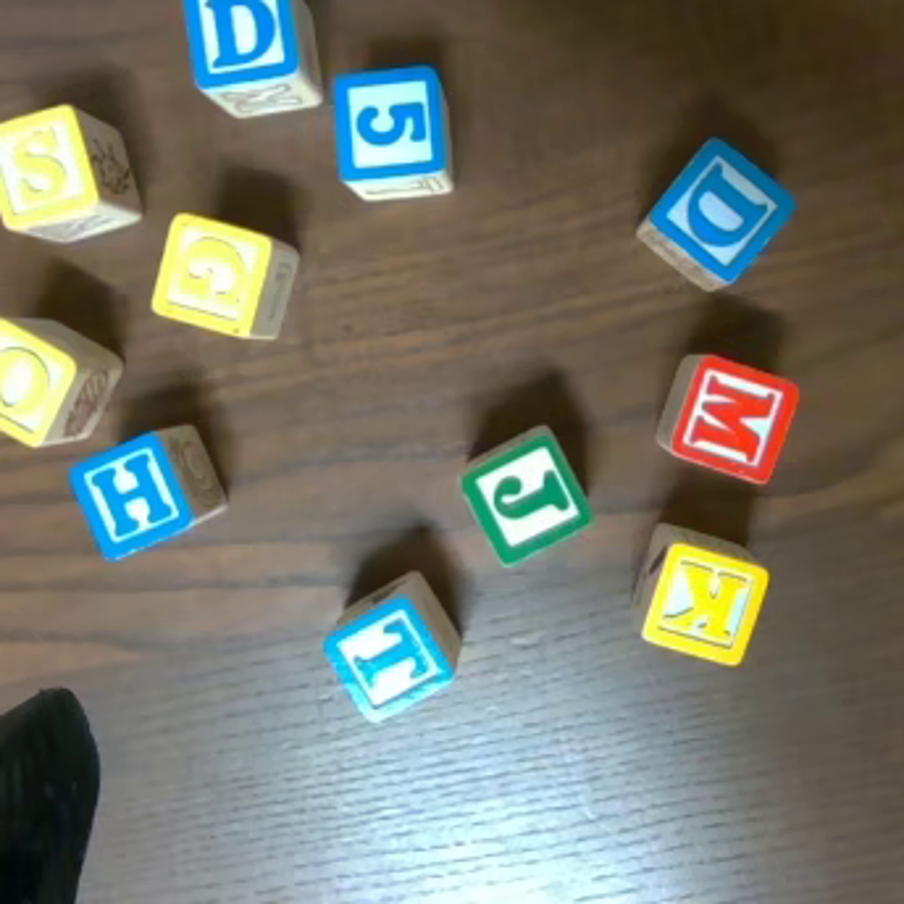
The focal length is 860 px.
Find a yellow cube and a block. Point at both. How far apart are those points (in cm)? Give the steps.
Yellow cube: at (64, 182), depth ≈ 24.6 cm
Block: at (723, 208), depth ≈ 23.7 cm
Offset across the image ≈ 18.9 cm
Depth offset = 24.6 - 23.7 = 0.9 cm
Total distance = √(offset across the image² + depth offset²) = √(18.9² + 0.9²) = 18.9 cm
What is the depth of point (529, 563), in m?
0.278
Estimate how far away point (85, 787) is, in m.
0.095
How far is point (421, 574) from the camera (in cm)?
27.9
